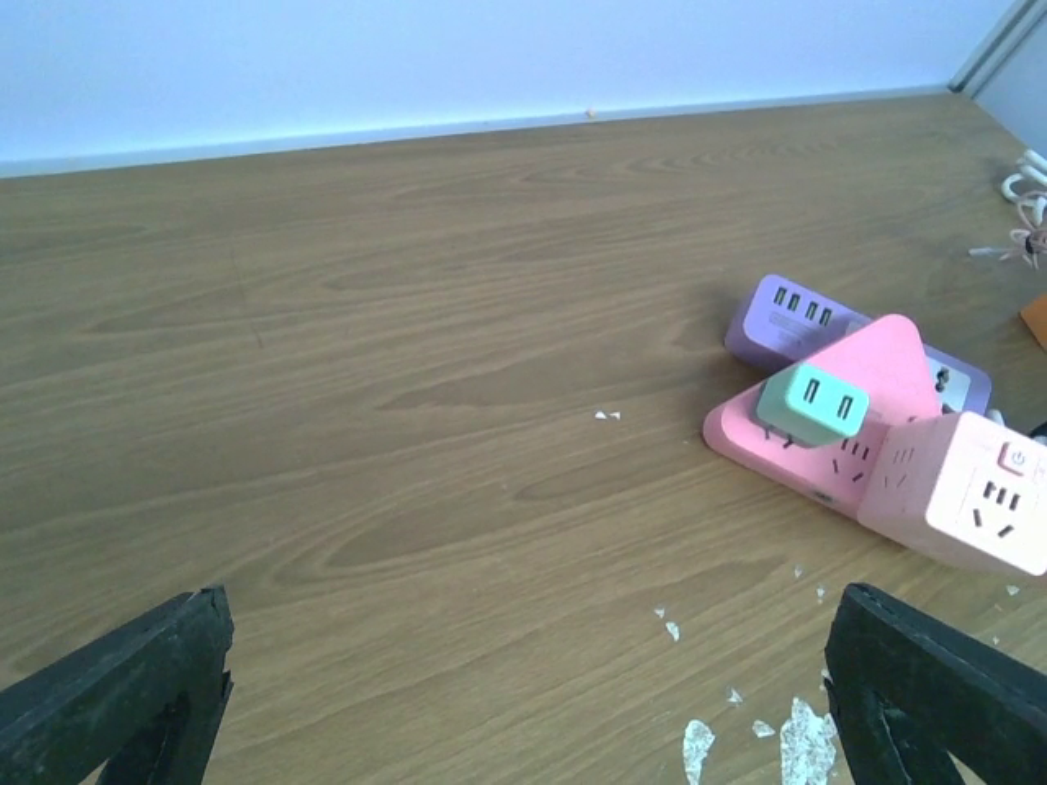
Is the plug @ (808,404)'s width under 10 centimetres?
yes
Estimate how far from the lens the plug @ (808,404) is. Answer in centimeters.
30.9 centimetres
